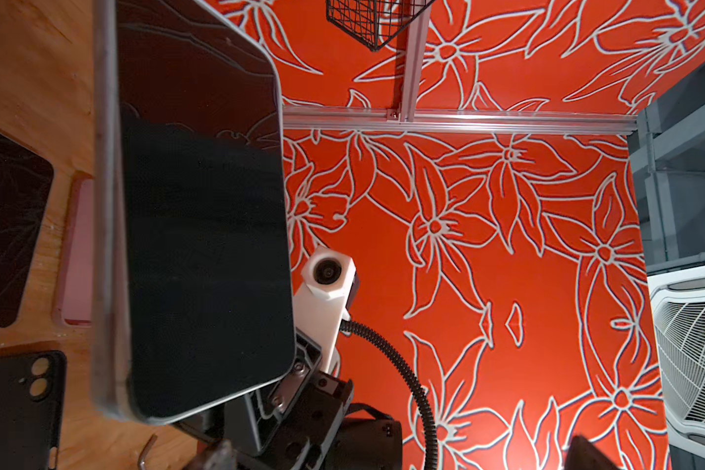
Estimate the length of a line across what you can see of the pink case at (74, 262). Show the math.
Actual size ~ 15.1 cm
Opposite edges: (71, 325), (80, 173)
Apparent size = sqrt((80 - 71)**2 + (325 - 173)**2) = 152 px
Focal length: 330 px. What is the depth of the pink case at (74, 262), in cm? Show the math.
Depth = focal length * actual size / apparent size = 330 * 15.1 / 152 = 32.8 cm
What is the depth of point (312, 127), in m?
0.77
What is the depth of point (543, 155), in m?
0.79
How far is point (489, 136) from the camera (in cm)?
78.8
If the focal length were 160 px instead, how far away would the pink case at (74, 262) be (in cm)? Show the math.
Depth = focal length * actual size / apparent size = 160 * 15.1 / 152 = 15.9 cm
